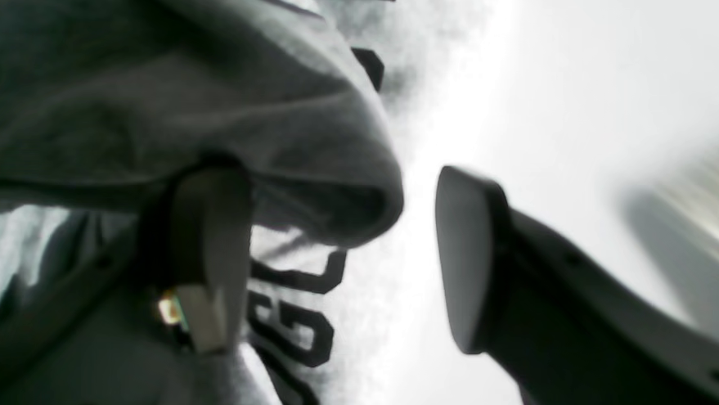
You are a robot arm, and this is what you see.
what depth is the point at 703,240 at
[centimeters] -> 18.1 centimeters.
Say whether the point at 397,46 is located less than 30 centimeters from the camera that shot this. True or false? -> True.
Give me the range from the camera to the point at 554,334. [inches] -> 2.8 inches.
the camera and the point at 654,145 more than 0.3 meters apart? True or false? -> False.
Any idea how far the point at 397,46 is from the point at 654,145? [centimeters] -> 10.9 centimeters.
